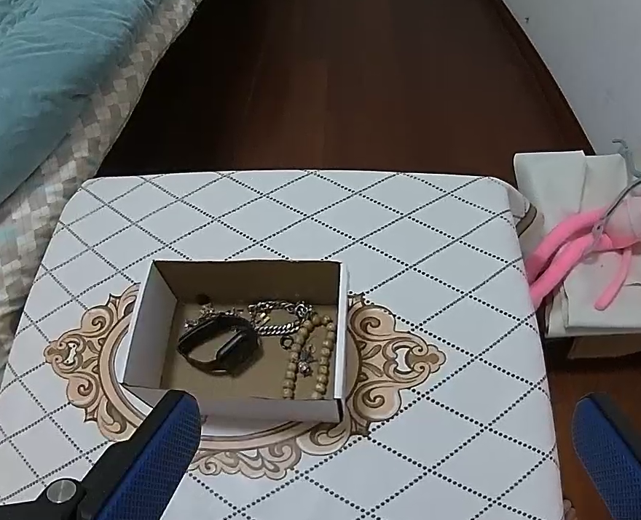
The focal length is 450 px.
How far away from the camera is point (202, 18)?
1706 millimetres

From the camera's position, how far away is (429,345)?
39.0 cm

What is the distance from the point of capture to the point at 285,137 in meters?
1.213

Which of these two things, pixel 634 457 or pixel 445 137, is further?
pixel 445 137

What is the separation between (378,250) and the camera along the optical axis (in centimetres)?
45.2

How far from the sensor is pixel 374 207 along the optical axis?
484 mm

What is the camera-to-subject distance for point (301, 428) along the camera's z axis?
35.7 cm

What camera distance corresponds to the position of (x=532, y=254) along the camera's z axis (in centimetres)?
71.1

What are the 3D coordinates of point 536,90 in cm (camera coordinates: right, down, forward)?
(71.0, -58.2, 131.1)

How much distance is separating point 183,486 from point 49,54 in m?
0.593

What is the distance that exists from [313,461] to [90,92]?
0.607 m

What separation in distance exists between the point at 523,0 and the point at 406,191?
1394 mm

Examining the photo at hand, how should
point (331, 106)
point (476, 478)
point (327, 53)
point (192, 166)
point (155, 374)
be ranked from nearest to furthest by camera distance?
1. point (476, 478)
2. point (155, 374)
3. point (192, 166)
4. point (331, 106)
5. point (327, 53)

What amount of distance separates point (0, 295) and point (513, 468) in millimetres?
587

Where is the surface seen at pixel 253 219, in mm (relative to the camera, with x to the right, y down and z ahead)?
(-74, -44, 485)

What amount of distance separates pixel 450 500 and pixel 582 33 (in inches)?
48.29

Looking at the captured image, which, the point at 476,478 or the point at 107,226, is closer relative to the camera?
the point at 476,478

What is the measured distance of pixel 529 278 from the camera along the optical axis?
2.317 feet

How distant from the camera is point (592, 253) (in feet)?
2.333

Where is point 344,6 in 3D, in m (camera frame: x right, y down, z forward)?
(0.068, -1.069, 1.684)

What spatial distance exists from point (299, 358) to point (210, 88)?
4.042ft

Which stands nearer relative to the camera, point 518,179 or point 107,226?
point 107,226

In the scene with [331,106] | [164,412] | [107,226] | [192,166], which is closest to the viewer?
[164,412]
